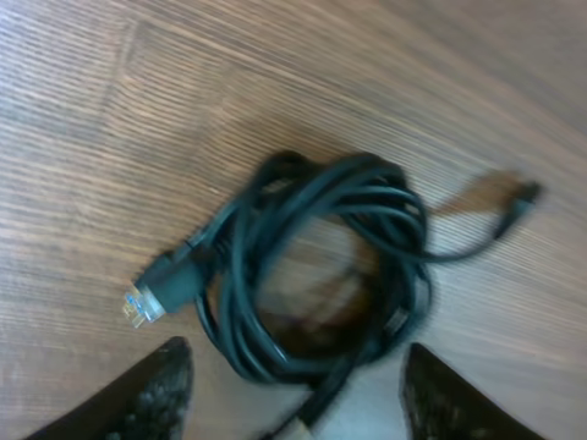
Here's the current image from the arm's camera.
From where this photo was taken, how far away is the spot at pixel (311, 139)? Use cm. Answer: Around 18.1 centimeters
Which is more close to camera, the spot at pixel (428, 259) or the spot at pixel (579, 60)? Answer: The spot at pixel (428, 259)
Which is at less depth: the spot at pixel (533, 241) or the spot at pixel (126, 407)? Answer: The spot at pixel (126, 407)
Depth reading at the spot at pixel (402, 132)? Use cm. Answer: Around 19.7 centimeters
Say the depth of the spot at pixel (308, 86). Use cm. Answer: Around 17.5 centimeters
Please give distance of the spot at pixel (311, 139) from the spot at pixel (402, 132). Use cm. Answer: Around 5.0 centimeters
